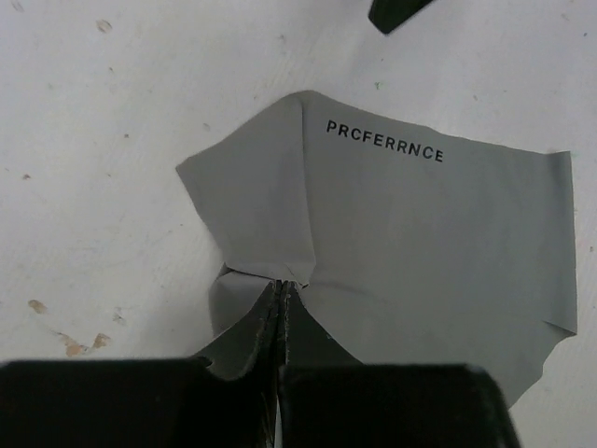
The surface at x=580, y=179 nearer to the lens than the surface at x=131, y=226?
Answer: no
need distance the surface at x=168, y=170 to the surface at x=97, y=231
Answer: Somewhere around 51 millimeters.
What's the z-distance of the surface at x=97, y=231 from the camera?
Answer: I'd say 201 millimeters.
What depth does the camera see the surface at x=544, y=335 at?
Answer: That's 241 millimeters.
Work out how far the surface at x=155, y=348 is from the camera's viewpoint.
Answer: The depth is 201 millimeters.
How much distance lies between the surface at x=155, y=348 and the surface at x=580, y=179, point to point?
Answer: Somewhere around 302 millimeters.
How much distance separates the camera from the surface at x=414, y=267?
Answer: Depth: 229 millimeters.
